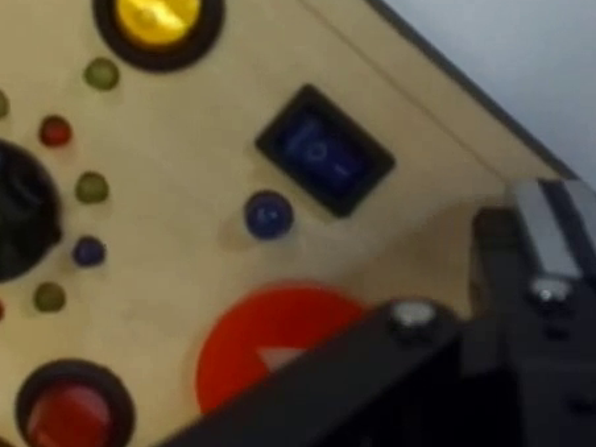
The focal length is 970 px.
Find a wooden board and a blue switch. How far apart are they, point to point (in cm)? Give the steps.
Wooden board: at (172, 227), depth: about 17.3 cm
Blue switch: at (326, 150), depth: about 16.8 cm
Offset in the image plane: about 3.1 cm
Depth offset = 17.3 - 16.8 = 0.5 cm
Total distance = sqrt(offset in the image plane^2 + depth offset^2) = sqrt(3.1^2 + 0.5^2) = 3.1 cm
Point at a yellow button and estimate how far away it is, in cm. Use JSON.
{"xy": [158, 4], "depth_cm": 16.3}
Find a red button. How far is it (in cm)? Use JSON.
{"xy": [69, 422], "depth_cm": 17.6}
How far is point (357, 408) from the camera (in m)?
0.10
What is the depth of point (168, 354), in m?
0.18
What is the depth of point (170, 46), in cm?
16.5
